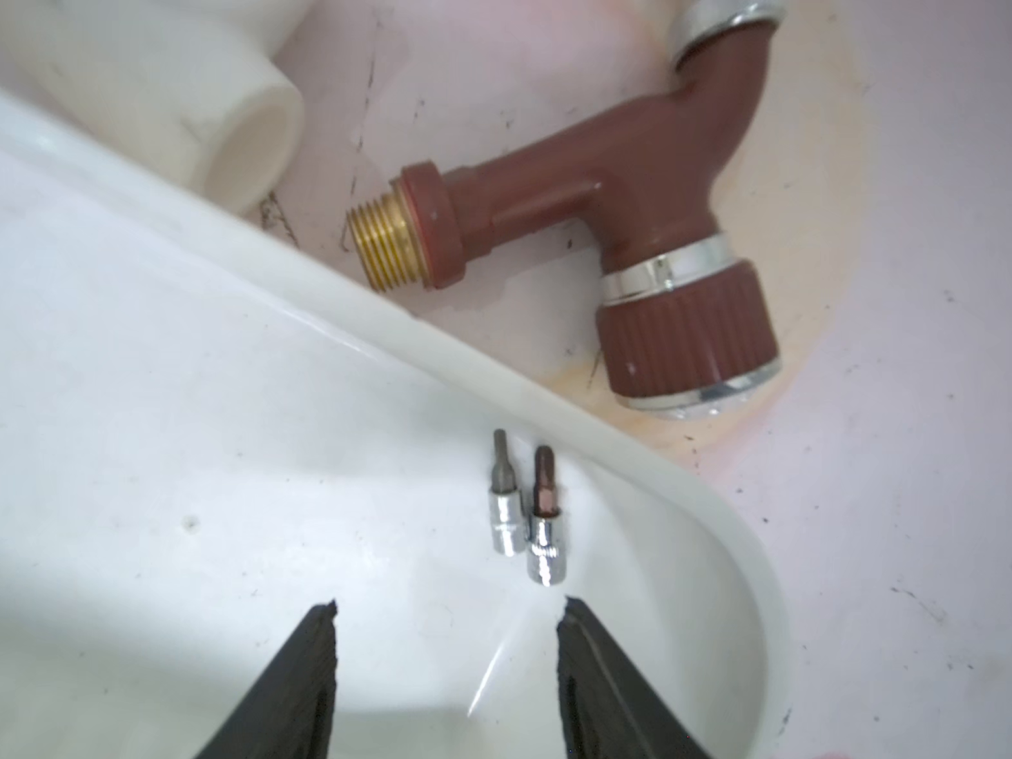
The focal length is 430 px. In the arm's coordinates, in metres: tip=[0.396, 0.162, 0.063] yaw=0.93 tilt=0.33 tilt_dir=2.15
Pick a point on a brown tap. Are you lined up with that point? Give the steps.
Brown tap: at (626, 170)
Where the gripper would land: (430, 534)
Gap right in the image ≈ 0.041 m
Gap up in the image ≈ 0.093 m
Image right, in the arm's axes = (cos(yaw), sin(yaw)) = (cos(0.93), sin(0.93)) = (0.598, 0.802)
Image up, in the arm's axes = (-sin(yaw), cos(yaw)) = (-0.802, 0.598)
Move = gap right × image right + gap up × image up = 0.041 × (0.598, 0.802) + 0.093 × (-0.802, 0.598) = (-0.050, 0.088) m
Goal = tip + move = (0.396, 0.162) + (-0.050, 0.088) = (0.346, 0.250) m
Length of the move = √((-0.050)² + 0.088²) = 0.101 m
Lined up (within 0.02 m)? 0.101 ≥ 0.02, so no
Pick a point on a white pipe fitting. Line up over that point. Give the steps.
White pipe fitting: at (162, 71)
Where the gripper would land: (430, 534)
Gap right in the image ≈ -0.050 m
Gap up in the image ≈ 0.101 m
Image right, in the arm's axes = (cos(yaw), sin(yaw)) = (cos(0.93), sin(0.93)) = (0.598, 0.802)
Image up, in the arm's axes = (-sin(yaw), cos(yaw)) = (-0.802, 0.598)
Move = gap right × image right + gap up × image up = -0.050 × (0.598, 0.802) + 0.101 × (-0.802, 0.598) = (-0.111, 0.020) m
Goal = tip + move = (0.396, 0.162) + (-0.111, 0.020) = (0.285, 0.182) m
Length of the move = √((-0.111)² + 0.020²) = 0.113 m
Lined up to begin with (within 0.02 m)? 0.113 ≥ 0.02, so no
